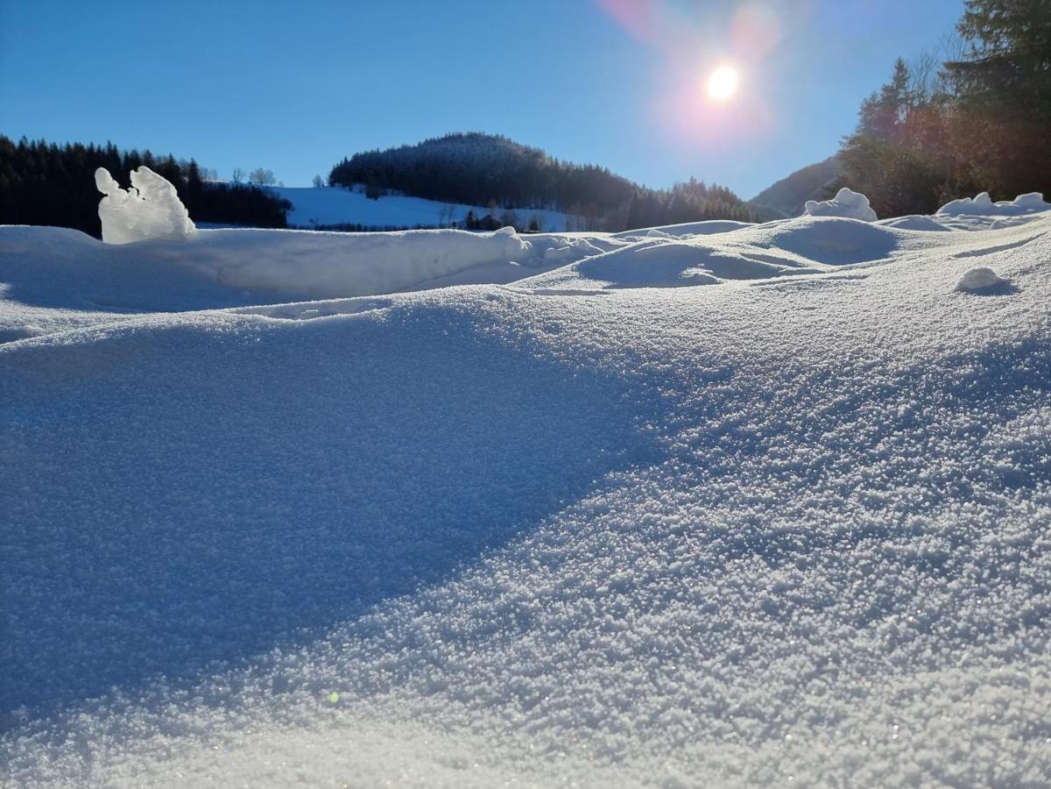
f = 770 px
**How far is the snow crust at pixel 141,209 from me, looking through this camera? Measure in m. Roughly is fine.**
2.3

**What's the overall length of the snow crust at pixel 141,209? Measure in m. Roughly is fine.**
0.3

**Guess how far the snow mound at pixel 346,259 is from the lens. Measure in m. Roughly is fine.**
2.3

